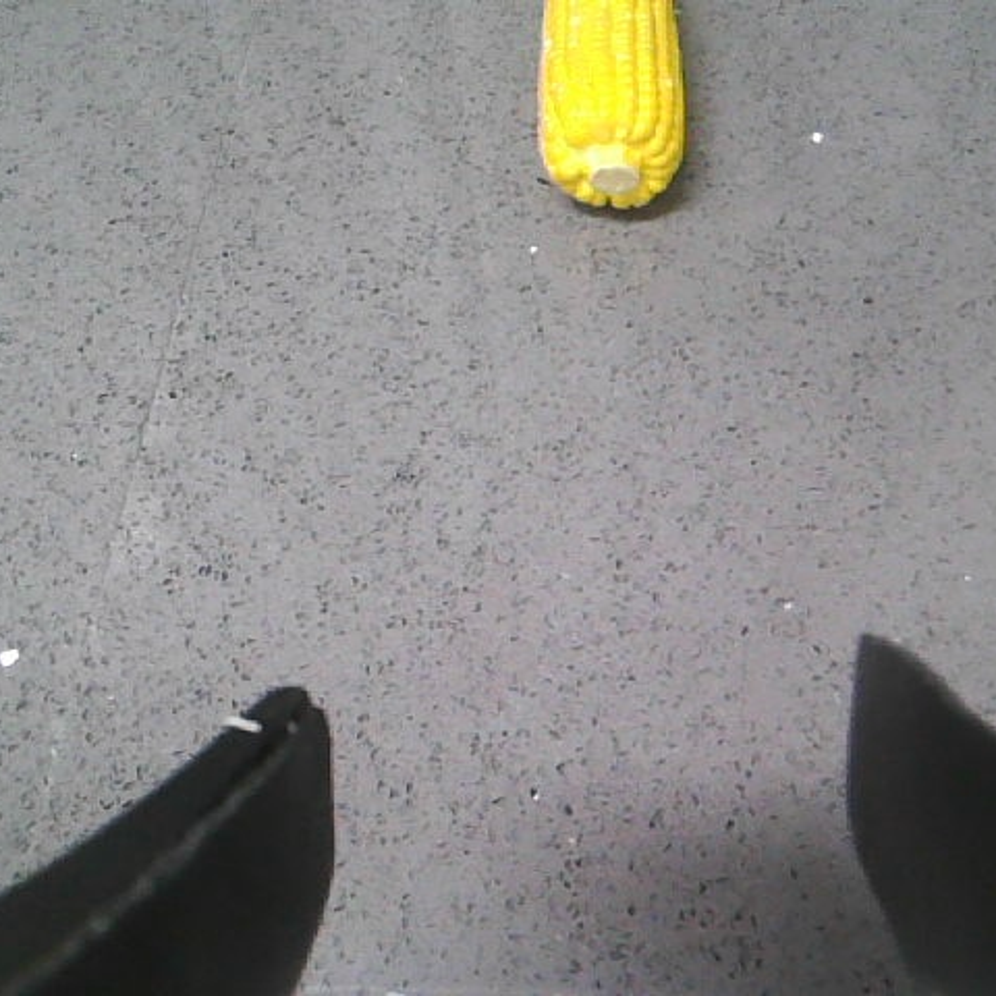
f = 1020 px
Vertical direction from the gripper axis to the corn at (613, 84) in wrist view: up
fingertips to the corn at (613, 84) along approach axis: 27.3 cm
the corn at (613, 84) left/right from fingers: right: 0.7 cm
